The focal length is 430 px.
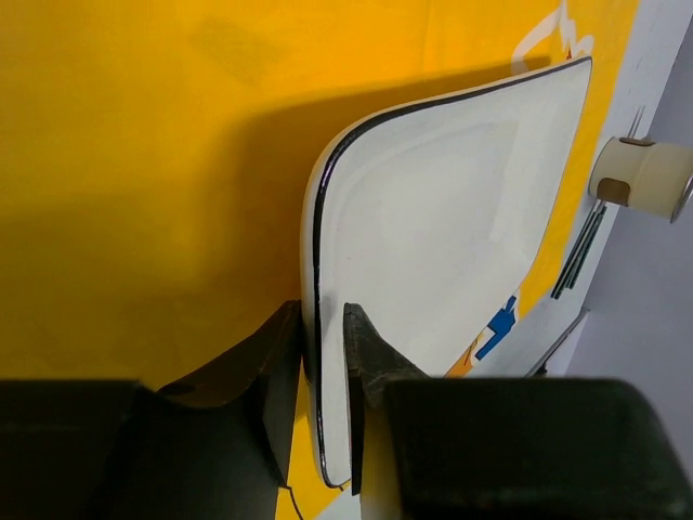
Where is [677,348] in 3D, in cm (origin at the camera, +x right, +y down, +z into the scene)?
(56.5, 14.0, 70.0)

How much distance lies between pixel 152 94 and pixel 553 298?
55.3 cm

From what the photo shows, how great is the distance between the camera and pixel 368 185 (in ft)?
0.520

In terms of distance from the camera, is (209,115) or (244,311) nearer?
(209,115)

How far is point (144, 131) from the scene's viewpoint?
0.113 meters

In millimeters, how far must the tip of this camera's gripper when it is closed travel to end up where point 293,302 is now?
14

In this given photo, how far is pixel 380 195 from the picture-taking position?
0.548 ft

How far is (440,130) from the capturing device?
0.175 metres

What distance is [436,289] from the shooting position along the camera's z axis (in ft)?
0.783

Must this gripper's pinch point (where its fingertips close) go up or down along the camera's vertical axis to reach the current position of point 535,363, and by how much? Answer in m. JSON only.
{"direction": "down", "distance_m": 0.130}

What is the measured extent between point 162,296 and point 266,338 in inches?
1.99

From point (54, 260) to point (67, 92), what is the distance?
0.042 m

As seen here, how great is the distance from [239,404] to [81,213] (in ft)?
0.257

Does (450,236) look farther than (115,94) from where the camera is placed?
Yes

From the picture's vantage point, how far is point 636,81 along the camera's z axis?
437 mm

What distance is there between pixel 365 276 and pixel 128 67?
112mm

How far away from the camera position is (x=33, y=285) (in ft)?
0.354

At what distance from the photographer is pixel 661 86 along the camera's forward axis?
0.523m

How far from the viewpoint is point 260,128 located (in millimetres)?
138

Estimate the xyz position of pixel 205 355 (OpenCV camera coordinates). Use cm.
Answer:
(-5.0, 3.4, 15.9)

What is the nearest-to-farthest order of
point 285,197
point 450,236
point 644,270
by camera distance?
point 285,197, point 450,236, point 644,270

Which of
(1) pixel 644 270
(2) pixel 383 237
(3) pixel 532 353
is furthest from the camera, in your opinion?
(1) pixel 644 270

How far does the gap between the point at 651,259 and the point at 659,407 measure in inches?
11.61

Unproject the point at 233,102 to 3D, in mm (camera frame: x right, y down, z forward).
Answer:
(-32, -49, 128)

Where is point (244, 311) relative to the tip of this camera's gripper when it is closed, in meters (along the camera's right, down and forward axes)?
(-0.031, 0.002, 0.015)

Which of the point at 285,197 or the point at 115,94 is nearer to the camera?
the point at 115,94

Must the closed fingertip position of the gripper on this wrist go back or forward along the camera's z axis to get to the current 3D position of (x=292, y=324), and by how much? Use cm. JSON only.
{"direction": "back", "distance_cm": 3.0}
